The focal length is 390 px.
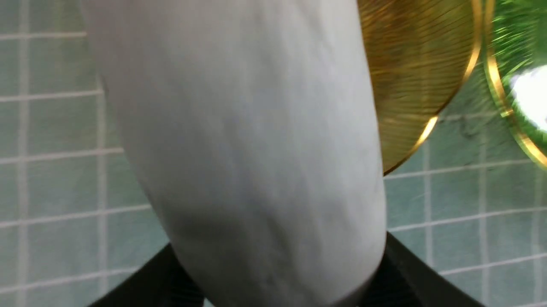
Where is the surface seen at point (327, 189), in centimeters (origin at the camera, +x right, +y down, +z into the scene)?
(1.0, 0.6, 7.1)

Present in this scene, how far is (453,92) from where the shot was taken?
26.7 centimetres

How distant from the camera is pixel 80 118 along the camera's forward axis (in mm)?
259

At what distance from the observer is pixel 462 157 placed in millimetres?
307

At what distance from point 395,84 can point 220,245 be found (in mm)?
254

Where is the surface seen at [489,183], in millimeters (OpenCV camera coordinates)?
(171, 20, 311)

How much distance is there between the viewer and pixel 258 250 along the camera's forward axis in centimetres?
7.1

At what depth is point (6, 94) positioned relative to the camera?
25.2cm

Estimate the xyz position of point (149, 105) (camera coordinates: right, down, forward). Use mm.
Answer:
(-21, -9, 64)

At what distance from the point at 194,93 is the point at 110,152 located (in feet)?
0.725

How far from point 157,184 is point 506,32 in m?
0.330

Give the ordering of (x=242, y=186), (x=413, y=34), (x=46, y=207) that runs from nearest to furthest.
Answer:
(x=242, y=186) < (x=46, y=207) < (x=413, y=34)

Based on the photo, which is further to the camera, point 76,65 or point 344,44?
point 76,65

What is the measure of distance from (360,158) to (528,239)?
318 millimetres

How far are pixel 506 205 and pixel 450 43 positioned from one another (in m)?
0.140

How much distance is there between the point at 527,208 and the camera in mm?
317

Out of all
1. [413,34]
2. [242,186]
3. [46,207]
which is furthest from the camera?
[413,34]

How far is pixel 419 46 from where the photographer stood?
0.293 metres

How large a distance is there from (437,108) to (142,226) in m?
0.217

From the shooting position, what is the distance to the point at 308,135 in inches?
2.68

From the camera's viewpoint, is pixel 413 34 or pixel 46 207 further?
pixel 413 34

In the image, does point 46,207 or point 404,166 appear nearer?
point 46,207

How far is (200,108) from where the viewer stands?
6.3 centimetres
